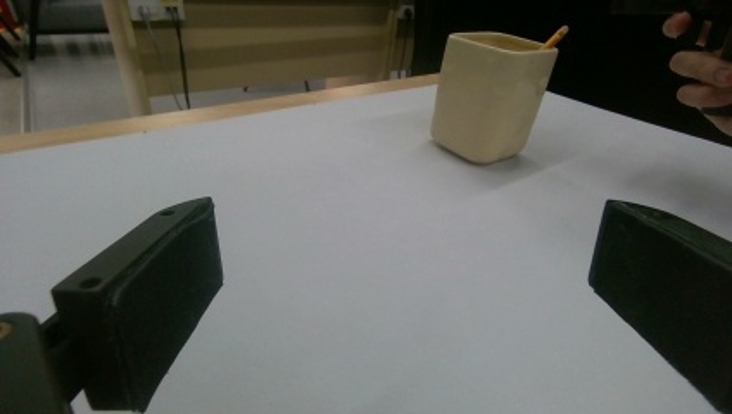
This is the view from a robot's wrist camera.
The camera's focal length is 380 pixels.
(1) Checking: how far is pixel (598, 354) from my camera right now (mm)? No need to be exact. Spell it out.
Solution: Two hundred three millimetres
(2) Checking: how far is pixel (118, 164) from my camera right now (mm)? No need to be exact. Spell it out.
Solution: Three hundred eighteen millimetres
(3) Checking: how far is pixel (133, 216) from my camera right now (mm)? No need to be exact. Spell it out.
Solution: Two hundred sixty-four millimetres
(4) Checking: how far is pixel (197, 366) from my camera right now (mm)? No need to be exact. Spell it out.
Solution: One hundred seventy-seven millimetres
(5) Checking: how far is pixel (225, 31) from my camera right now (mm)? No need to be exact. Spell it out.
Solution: One thousand four hundred sixty-two millimetres
